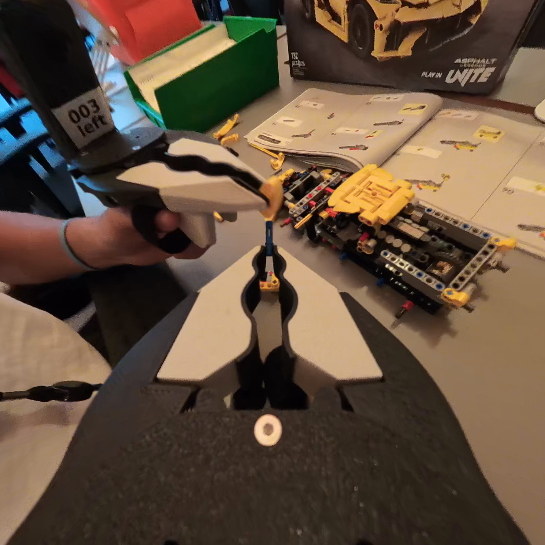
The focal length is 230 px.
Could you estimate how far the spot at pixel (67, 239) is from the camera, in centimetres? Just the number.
26
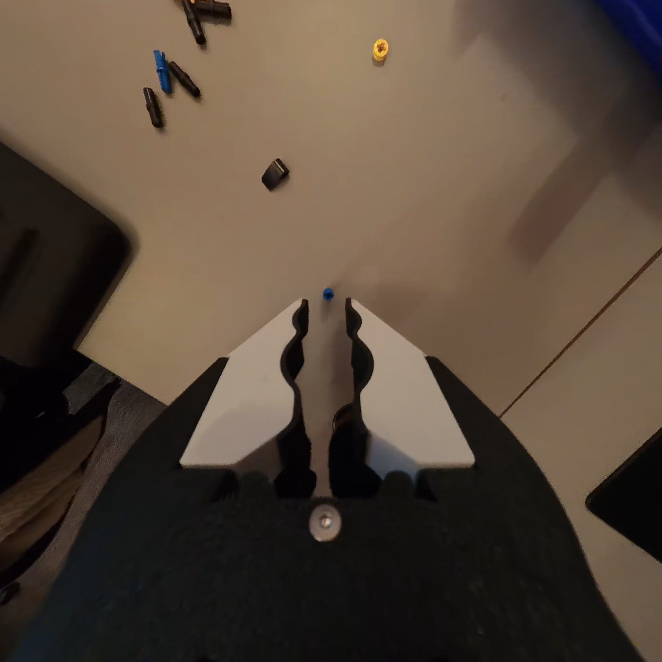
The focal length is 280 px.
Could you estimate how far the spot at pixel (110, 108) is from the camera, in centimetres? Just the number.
14
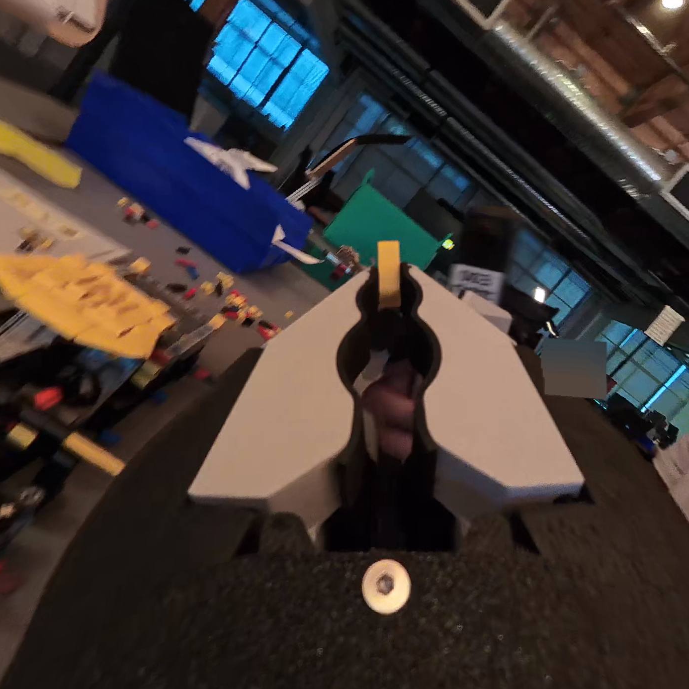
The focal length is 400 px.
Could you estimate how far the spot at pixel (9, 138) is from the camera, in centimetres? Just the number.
44
